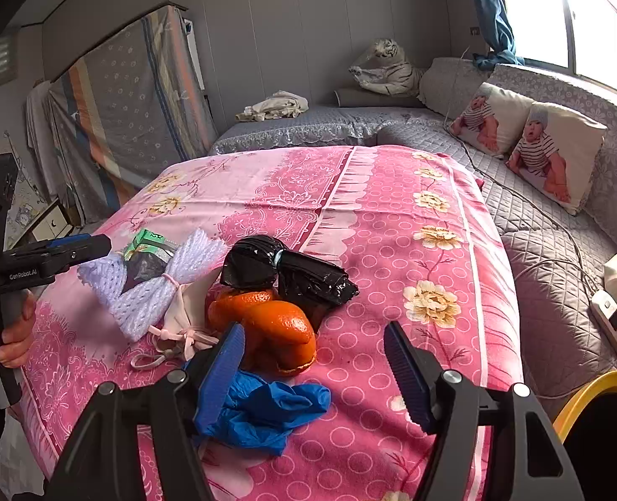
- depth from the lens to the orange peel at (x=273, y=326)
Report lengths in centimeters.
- About 14.9 centimeters.
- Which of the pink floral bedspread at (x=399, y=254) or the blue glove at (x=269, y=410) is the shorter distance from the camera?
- The nearer one is the blue glove.
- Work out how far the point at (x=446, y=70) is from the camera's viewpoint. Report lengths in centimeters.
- Maybe 136.0 centimeters.
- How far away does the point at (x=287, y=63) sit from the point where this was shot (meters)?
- About 1.771 meters.
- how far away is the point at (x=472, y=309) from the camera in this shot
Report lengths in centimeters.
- About 18.1 centimeters from the camera.
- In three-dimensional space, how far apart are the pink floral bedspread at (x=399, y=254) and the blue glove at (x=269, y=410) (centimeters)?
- It comes to 18.3 centimeters.
